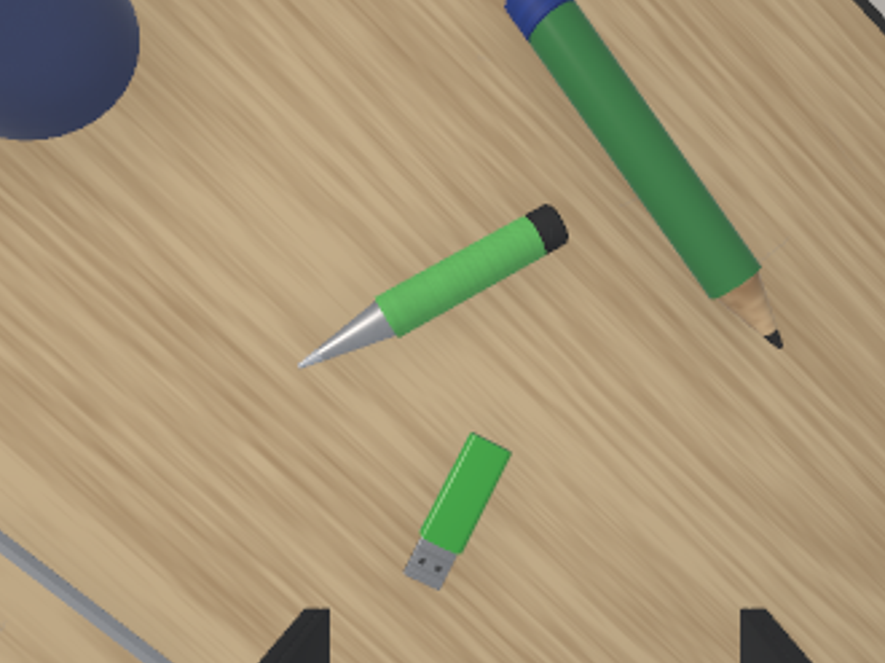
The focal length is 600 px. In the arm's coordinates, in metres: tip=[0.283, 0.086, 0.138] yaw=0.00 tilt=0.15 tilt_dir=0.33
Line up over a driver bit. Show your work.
Driver bit: pixel (81, 605)
Going straight down, the gripper lands at: (512, 575)
Error right in the image: about -0.121 m
Error up in the image: about -0.001 m
Image right, in the arm's axes = (cos(yaw), sin(yaw)) = (cos(0.00), sin(0.00)) = (1.000, 0.000)
Image up, in the arm's axes = (-sin(yaw), cos(yaw)) = (0.000, 1.000)
Move = error right * image right + error up * image up = -0.121 * (1.000, 0.000) + (-0.001) * (0.000, 1.000) = (-0.121, -0.001) m
Goal = tip + move = (0.283, 0.086) + (-0.121, -0.001) = (0.162, 0.085) m
Length of the move = sqrt((-0.121)^2 + (-0.001)^2) = 0.121 m
Already lined up (within 0.02 m)? 0.121 >= 0.02, so no
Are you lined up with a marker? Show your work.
Marker: pixel (449, 283)
Going straight down, the gripper lands at: (512, 575)
Error right in the image: about -0.020 m
Error up in the image: about 0.090 m
Image right, in the arm's axes = (cos(yaw), sin(yaw)) = (cos(0.00), sin(0.00)) = (1.000, 0.000)
Image up, in the arm's axes = (-sin(yaw), cos(yaw)) = (0.000, 1.000)
Move = error right * image right + error up * image up = -0.020 * (1.000, 0.000) + 0.090 * (0.000, 1.000) = (-0.020, 0.090) m
Goal = tip + move = (0.283, 0.086) + (-0.020, 0.090) = (0.263, 0.176) m
Length of the move = sqrt((-0.020)^2 + 0.090^2) = 0.092 m
Lined up (within 0.02 m)? 0.092 >= 0.02, so no
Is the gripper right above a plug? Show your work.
Plug: pixel (457, 511)
Going straight down, the gripper lands at: (512, 575)
Error right in the image: about -0.018 m
Error up in the image: about 0.022 m
Image right, in the arm's axes = (cos(yaw), sin(yaw)) = (cos(0.00), sin(0.00)) = (1.000, 0.000)
Image up, in the arm's axes = (-sin(yaw), cos(yaw)) = (0.000, 1.000)
Move = error right * image right + error up * image up = -0.018 * (1.000, 0.000) + 0.022 * (0.000, 1.000) = (-0.018, 0.022) m
Goal = tip + move = (0.283, 0.086) + (-0.018, 0.022) = (0.265, 0.108) m
Length of the move = sqrt((-0.018)^2 + 0.022^2) = 0.028 m
Lined up (within 0.02 m)? 0.028 >= 0.02, so no
